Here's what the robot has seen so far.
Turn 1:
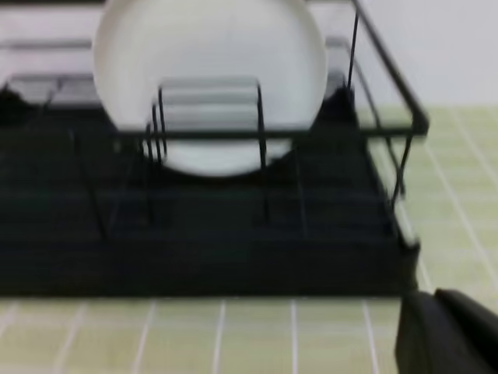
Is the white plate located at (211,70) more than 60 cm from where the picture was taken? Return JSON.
{"value": false}
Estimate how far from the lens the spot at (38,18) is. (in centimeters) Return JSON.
{"value_cm": 54.0}
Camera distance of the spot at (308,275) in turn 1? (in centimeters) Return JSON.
{"value_cm": 33.7}
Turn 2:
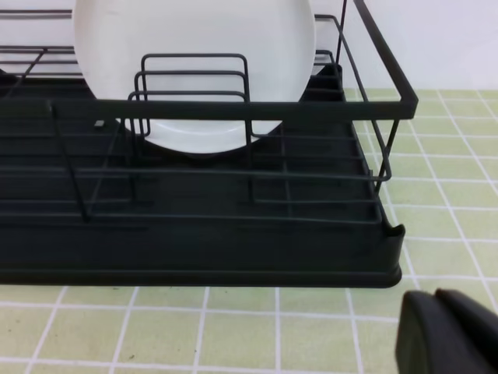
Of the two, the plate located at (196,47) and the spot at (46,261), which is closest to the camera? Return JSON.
{"value": "spot at (46,261)"}
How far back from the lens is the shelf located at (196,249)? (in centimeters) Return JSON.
{"value_cm": 34.2}
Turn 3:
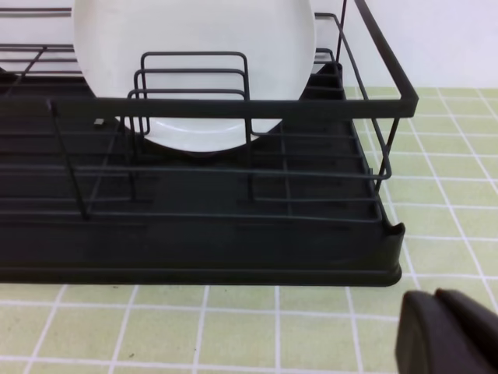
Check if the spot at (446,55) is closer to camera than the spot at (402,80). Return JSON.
{"value": false}
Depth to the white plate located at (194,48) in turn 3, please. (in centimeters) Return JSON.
{"value_cm": 42.8}
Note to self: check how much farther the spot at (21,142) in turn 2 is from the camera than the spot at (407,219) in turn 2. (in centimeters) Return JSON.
{"value_cm": 6.1}
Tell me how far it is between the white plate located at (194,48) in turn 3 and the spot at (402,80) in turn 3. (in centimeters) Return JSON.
{"value_cm": 20.6}
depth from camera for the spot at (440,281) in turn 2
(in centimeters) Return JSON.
{"value_cm": 33.2}
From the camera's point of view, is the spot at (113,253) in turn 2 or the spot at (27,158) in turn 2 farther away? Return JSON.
{"value": "spot at (27,158) in turn 2"}
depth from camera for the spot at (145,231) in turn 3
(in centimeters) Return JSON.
{"value_cm": 35.4}
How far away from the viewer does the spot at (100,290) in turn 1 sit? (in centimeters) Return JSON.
{"value_cm": 33.0}
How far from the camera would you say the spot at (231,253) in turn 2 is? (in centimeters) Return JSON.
{"value_cm": 34.0}
